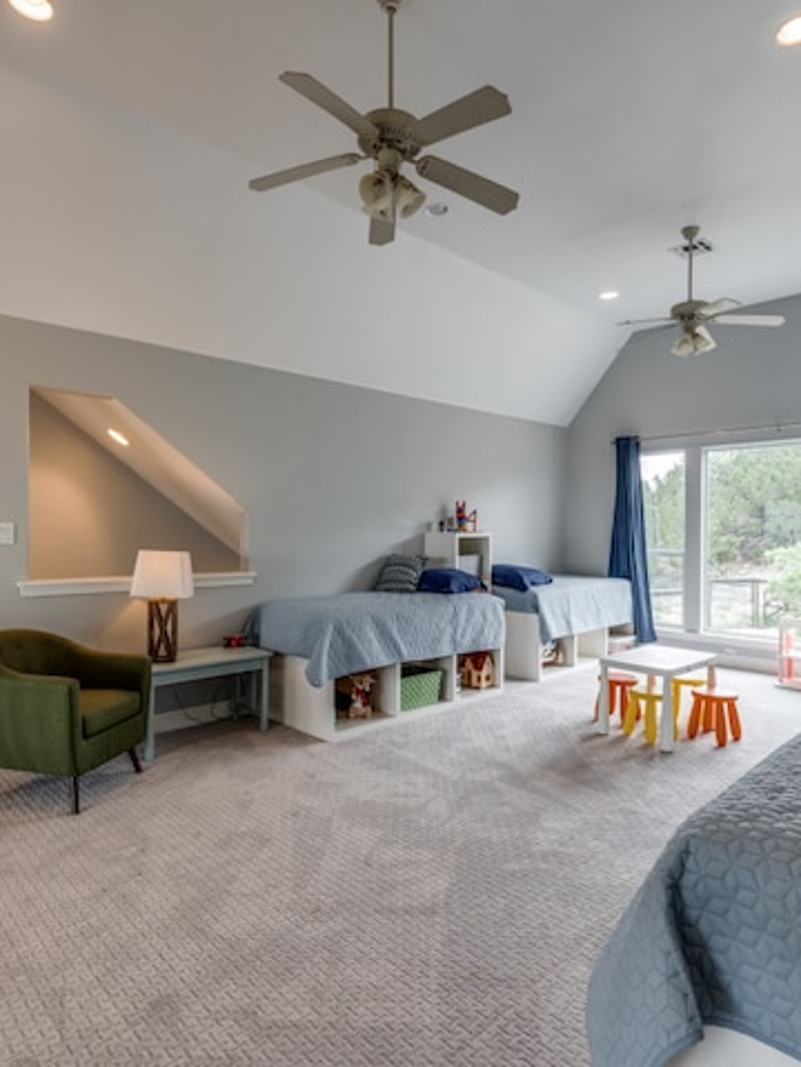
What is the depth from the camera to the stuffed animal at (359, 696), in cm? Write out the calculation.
Edges: (362, 673), (360, 719)
Physical size across the view ≈ 30.8 cm
Size in pixels = √((362 - 360)² + (719 - 673)²) = 46 px
Focal length ≈ 640 px
Distance from the camera = focal length × physical size / size in pixels = 640 × 30.8 / 46 = 428.5 cm
